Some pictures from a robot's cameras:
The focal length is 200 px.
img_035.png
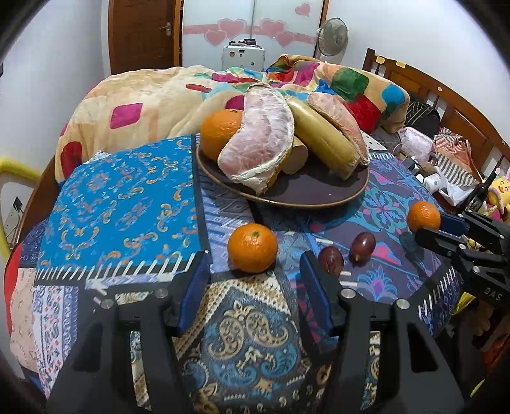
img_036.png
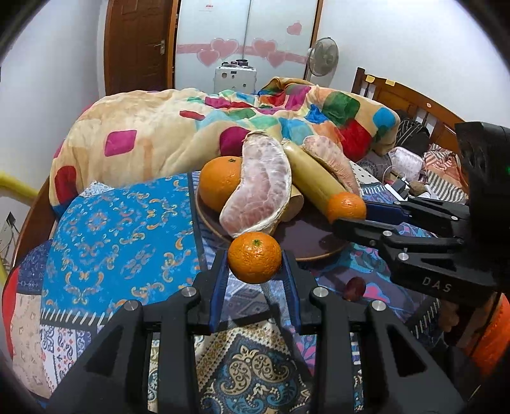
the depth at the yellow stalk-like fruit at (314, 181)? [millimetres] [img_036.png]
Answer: Around 195 millimeters.
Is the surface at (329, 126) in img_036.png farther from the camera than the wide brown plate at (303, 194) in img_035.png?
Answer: Yes.
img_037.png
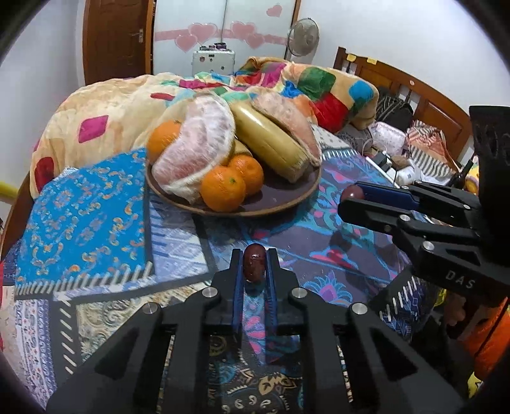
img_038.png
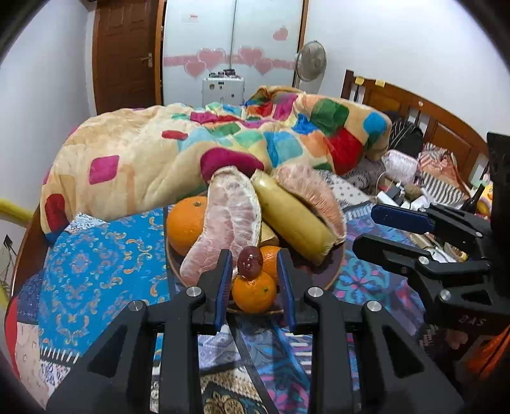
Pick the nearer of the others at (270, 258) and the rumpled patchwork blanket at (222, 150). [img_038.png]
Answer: The others.
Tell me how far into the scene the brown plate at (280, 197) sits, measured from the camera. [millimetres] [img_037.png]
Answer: Around 177 millimeters.
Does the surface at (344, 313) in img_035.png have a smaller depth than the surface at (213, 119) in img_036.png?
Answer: Yes.
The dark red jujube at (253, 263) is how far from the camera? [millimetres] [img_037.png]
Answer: Around 118 millimeters.
